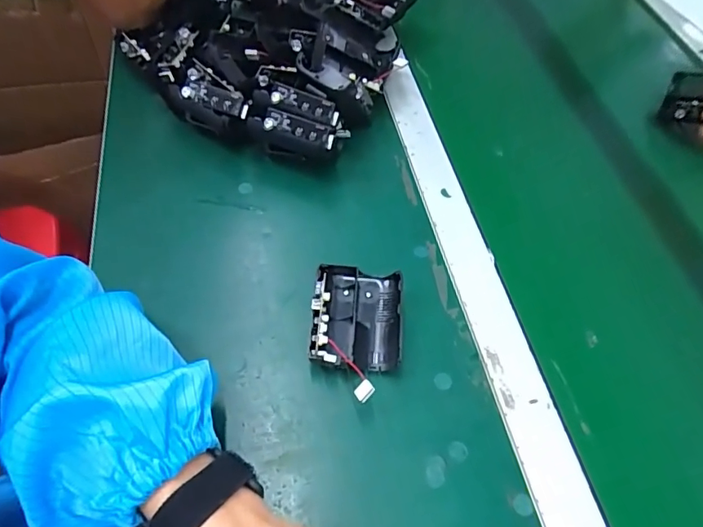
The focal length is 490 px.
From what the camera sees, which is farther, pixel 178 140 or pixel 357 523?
pixel 178 140

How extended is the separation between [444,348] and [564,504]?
0.429 feet

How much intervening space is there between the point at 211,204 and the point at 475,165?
0.485 meters

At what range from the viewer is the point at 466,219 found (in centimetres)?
46.3

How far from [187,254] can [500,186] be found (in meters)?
0.565

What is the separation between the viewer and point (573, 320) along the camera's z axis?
2.998 feet

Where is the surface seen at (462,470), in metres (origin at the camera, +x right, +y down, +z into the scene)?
(0.076, 0.142, 0.337)

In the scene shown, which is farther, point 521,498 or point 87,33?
point 87,33

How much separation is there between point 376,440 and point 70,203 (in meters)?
0.714

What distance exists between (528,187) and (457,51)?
24.7 centimetres

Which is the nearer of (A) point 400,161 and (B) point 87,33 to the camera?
(A) point 400,161

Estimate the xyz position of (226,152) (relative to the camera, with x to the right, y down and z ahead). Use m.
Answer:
(-0.123, -0.109, 0.483)

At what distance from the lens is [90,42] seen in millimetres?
1006

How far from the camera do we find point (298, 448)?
1.107 feet

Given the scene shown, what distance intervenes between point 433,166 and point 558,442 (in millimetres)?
272

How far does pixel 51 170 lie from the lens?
77.0 centimetres

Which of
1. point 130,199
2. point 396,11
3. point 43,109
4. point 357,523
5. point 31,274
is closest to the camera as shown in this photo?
point 31,274

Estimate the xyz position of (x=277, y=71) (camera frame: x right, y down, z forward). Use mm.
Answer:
(-72, -186, 475)

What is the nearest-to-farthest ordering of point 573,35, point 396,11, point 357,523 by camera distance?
1. point 357,523
2. point 396,11
3. point 573,35

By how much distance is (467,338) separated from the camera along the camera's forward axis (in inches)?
15.49

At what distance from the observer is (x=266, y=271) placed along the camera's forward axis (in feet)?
1.384

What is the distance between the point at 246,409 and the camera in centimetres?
34.9

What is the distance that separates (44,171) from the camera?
0.770 meters
